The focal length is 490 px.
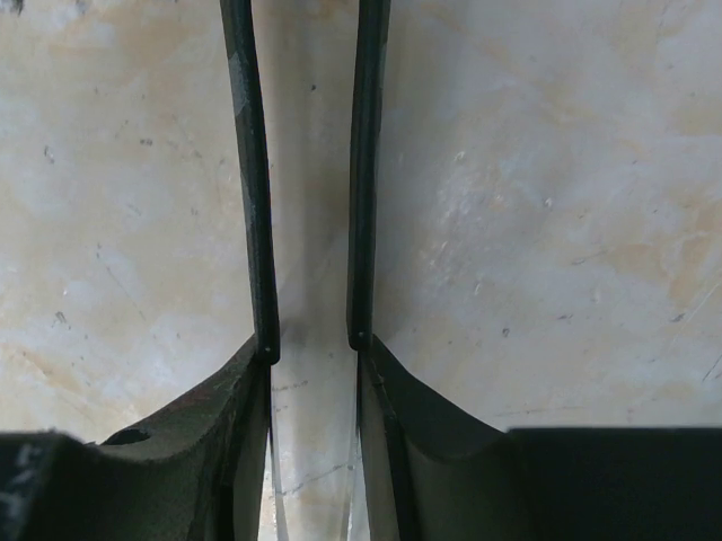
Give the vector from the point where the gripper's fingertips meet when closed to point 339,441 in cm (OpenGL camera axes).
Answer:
(0.6, -3.6, -1.6)

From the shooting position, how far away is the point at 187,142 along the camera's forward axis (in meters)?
0.131

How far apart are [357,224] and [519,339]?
0.062m

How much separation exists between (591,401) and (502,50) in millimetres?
110

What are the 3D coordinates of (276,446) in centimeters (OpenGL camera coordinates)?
(-2.9, -6.1, -16.6)

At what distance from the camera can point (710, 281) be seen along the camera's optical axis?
0.479ft

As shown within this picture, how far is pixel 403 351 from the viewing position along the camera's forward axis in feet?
0.502

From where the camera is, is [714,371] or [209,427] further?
[714,371]

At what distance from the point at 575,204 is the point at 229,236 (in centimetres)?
9.8

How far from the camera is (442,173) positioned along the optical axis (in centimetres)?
13.4

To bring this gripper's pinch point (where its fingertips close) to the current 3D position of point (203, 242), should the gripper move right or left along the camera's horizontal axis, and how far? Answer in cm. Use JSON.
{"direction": "left", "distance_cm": 3.3}

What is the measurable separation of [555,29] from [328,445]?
0.140 m

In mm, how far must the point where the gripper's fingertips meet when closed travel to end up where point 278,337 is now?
13

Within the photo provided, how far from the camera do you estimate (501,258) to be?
0.469 feet

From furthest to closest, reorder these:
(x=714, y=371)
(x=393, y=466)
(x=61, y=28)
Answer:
(x=714, y=371) → (x=61, y=28) → (x=393, y=466)

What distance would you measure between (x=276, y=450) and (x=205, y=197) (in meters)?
0.089

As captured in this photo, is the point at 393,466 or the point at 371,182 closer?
the point at 393,466

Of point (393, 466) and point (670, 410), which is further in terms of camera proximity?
point (670, 410)

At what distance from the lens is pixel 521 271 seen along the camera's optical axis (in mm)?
144

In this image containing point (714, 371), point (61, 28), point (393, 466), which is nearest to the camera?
point (393, 466)

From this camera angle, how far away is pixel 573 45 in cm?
12.4

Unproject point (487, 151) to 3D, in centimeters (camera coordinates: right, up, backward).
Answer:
(3.4, 3.2, -13.3)

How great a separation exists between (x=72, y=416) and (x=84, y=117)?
10.1 cm

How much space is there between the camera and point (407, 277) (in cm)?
14.5

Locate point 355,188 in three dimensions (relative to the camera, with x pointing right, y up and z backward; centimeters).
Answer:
(-0.2, 2.2, -13.4)

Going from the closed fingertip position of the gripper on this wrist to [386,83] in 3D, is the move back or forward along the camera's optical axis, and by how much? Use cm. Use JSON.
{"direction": "back", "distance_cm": 2.2}

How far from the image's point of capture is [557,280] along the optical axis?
14.5 centimetres
